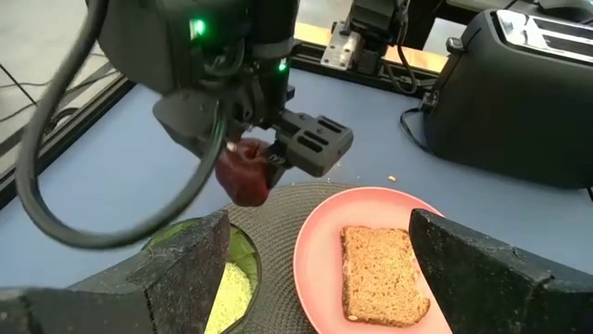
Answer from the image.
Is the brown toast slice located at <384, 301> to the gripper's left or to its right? Right.
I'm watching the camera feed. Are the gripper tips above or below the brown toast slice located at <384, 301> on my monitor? Above.
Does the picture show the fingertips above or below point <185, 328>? Above.
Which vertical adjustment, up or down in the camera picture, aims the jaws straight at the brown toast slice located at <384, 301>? Down.
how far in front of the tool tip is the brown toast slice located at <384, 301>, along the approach 13.9 cm.
